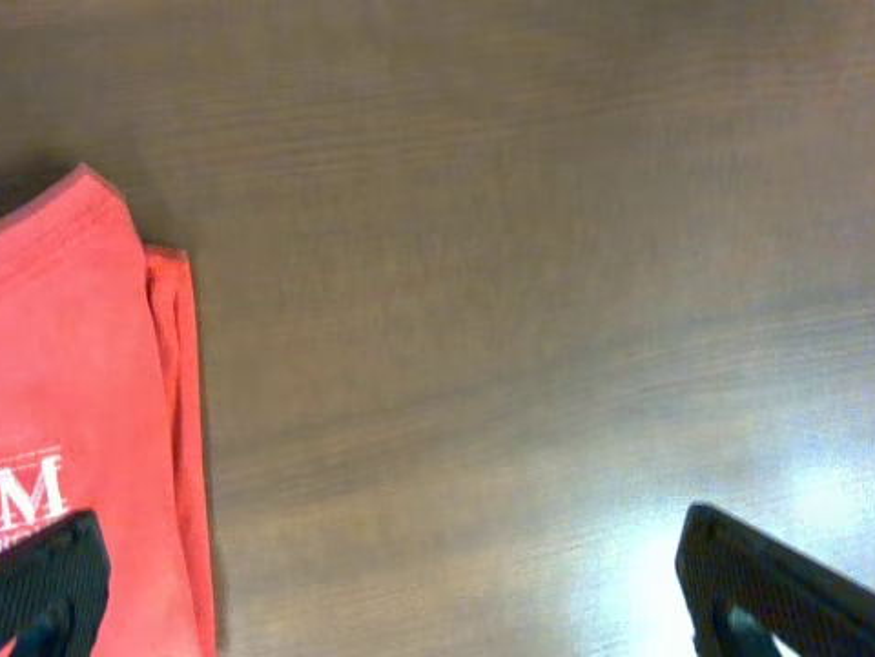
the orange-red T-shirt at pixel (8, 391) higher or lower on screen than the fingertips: higher
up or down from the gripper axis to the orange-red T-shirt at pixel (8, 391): down
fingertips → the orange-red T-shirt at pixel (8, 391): 254 mm
